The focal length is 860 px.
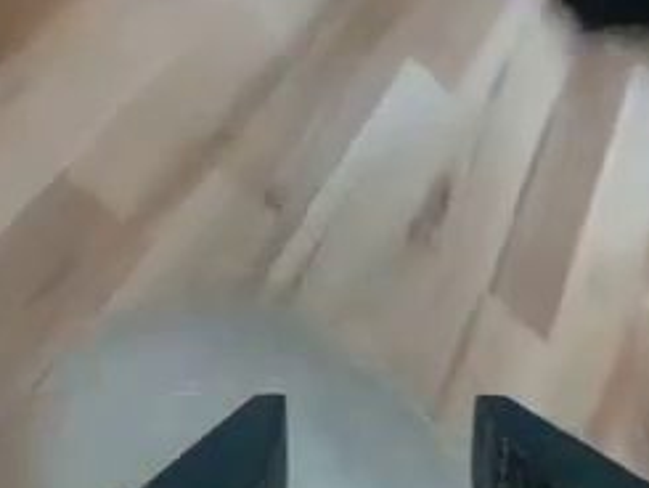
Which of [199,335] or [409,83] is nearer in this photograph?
[199,335]

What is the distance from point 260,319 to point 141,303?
1.93 inches

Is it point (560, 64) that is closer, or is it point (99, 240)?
point (99, 240)

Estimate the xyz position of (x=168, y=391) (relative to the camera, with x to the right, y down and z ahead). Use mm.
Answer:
(-56, 53, 305)

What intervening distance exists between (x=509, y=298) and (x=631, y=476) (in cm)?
34.3

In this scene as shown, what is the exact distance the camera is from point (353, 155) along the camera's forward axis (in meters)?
0.41

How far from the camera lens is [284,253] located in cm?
36.1

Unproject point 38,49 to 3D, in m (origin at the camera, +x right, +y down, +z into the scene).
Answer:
(-0.115, -0.078, 0.345)

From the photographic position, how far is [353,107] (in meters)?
0.42

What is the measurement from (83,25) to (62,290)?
124 mm

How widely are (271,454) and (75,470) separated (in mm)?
211

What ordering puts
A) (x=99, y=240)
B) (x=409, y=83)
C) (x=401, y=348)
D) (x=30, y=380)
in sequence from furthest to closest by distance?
(x=409, y=83)
(x=401, y=348)
(x=99, y=240)
(x=30, y=380)

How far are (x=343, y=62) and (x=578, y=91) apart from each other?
0.588 feet

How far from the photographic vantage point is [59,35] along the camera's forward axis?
0.35 meters

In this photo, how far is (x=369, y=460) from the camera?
33.5 centimetres

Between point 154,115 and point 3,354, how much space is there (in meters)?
0.12

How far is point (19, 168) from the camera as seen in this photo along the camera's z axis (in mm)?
317

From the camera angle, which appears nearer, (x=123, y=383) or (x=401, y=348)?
(x=123, y=383)

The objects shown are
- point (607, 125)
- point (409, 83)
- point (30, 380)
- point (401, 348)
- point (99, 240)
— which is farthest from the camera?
point (607, 125)

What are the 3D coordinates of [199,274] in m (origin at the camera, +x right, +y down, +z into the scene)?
(-0.049, 0.012, 0.335)

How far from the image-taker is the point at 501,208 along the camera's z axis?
1.469 ft

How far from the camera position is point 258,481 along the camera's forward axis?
78 mm

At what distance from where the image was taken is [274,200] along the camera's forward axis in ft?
1.22
